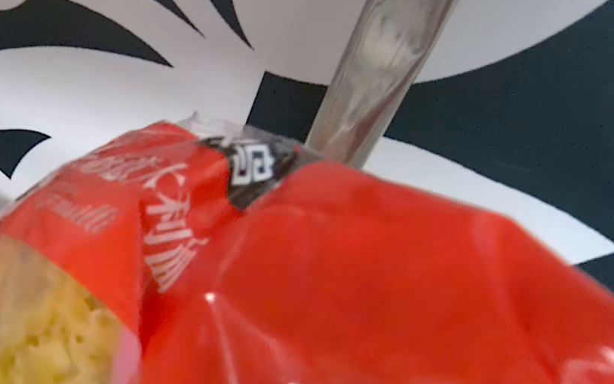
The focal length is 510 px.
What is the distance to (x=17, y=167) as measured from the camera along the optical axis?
361 mm

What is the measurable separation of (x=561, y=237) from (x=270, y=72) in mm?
155

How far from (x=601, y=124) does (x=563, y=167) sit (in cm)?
2.0

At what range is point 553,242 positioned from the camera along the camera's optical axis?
0.957 feet

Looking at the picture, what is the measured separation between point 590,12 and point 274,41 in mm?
123

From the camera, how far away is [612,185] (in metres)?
0.279

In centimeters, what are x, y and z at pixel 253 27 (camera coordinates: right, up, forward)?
(-3.1, 7.9, 29.1)

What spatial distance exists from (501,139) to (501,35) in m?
0.042

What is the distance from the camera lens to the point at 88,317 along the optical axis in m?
0.080

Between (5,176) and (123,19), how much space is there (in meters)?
0.165

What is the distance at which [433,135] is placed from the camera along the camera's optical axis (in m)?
0.289

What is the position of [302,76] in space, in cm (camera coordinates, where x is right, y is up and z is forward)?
(-0.6, 5.5, 29.3)

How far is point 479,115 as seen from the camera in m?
0.280

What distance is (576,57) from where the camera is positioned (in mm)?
266

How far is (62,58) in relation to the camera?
1.055ft

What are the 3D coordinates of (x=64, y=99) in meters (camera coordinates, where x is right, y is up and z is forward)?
(-0.164, 0.064, 0.333)

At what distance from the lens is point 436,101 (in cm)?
28.3
